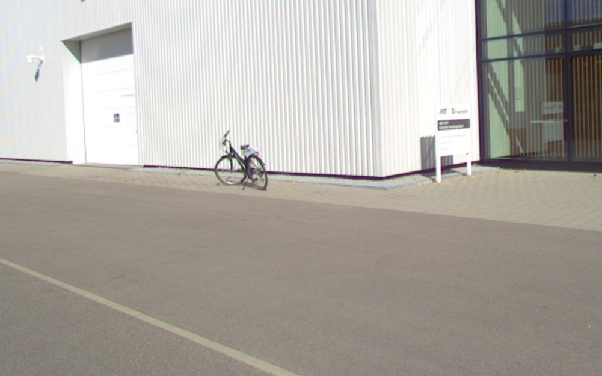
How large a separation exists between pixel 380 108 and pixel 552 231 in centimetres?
520

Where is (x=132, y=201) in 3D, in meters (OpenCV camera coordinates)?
(-3.22, 0.23, 11.76)

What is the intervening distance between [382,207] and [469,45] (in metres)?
6.38

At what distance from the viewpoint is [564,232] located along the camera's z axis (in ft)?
22.5

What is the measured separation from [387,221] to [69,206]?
6.65 meters

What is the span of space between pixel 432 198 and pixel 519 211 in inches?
65.6

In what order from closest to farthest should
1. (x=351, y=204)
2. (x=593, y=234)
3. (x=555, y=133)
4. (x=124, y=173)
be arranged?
(x=593, y=234), (x=351, y=204), (x=555, y=133), (x=124, y=173)

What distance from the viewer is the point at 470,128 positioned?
12420 mm

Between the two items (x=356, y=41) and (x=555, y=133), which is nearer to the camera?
(x=356, y=41)

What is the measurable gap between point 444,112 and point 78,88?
1523cm

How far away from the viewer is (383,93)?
37.8ft

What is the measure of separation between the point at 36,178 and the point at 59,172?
5.39 feet

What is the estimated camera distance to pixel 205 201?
11079 millimetres

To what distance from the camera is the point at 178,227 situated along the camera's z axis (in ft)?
29.0

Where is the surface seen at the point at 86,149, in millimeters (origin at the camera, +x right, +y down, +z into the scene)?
(-7809, -1410, 22244)

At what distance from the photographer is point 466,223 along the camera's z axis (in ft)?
25.1

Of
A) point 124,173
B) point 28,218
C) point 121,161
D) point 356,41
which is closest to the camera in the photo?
point 28,218

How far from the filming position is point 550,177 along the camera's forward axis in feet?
38.6

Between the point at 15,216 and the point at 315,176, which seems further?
the point at 315,176

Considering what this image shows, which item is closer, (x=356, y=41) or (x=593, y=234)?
(x=593, y=234)

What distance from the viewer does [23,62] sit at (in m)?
24.1

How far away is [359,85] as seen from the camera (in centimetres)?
1186

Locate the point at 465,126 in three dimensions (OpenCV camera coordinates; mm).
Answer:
(3452, -1254, 12322)
